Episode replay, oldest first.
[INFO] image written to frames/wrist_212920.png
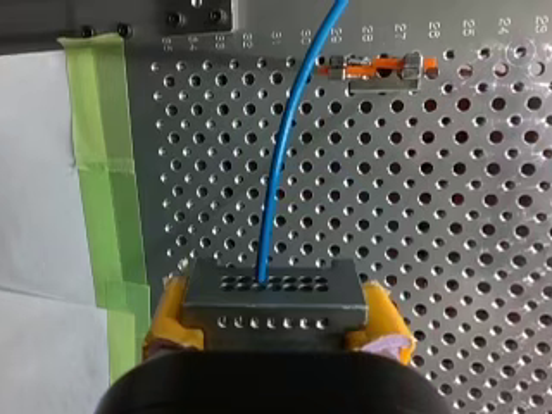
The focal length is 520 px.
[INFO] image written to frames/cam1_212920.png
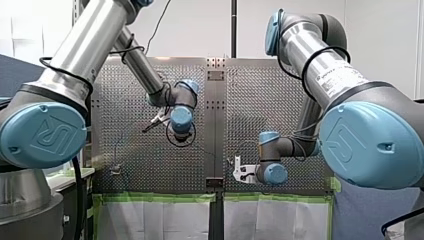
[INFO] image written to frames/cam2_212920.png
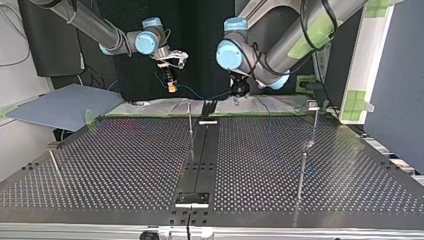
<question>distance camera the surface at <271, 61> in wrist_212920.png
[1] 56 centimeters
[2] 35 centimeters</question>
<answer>[2] 35 centimeters</answer>
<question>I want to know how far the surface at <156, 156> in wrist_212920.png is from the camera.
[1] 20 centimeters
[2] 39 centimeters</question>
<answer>[2] 39 centimeters</answer>
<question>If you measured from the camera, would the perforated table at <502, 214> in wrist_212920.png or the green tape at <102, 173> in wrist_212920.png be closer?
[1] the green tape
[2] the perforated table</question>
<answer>[2] the perforated table</answer>
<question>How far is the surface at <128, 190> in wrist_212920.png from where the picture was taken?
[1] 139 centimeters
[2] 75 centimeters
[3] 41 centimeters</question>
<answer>[3] 41 centimeters</answer>
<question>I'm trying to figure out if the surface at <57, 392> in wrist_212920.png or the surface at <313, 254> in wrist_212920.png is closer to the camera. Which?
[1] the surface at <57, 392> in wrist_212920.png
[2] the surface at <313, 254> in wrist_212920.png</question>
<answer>[2] the surface at <313, 254> in wrist_212920.png</answer>
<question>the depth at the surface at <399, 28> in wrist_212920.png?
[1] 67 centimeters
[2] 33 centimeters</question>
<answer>[2] 33 centimeters</answer>
